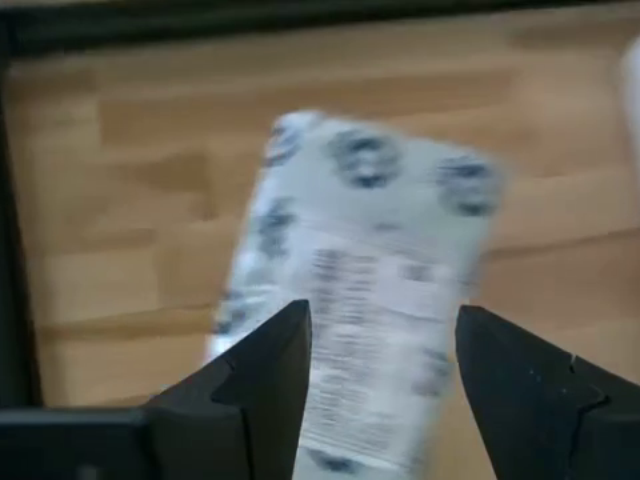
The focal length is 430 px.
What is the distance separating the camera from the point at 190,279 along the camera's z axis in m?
0.222

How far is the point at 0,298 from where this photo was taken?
21.2 cm

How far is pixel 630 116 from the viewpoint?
0.227 metres

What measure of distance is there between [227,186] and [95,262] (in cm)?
7.5

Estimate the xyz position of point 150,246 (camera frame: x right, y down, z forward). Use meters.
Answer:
(-0.085, 0.003, 0.222)

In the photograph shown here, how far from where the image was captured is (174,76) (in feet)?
0.738

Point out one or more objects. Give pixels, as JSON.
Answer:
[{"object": "white-blue wipes packet", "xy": [362, 254]}]

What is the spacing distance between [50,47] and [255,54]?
10.1 centimetres

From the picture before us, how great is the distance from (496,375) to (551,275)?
6.77 inches

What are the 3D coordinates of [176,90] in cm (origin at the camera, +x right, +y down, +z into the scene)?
(-7.3, -7.6, 22.5)

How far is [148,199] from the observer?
223 mm

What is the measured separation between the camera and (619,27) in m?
0.227

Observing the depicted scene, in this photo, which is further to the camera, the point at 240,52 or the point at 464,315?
the point at 240,52

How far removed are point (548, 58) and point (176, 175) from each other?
20.7 cm

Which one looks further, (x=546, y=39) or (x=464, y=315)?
(x=546, y=39)

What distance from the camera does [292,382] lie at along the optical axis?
8.3cm

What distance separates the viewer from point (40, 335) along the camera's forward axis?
22.0 centimetres
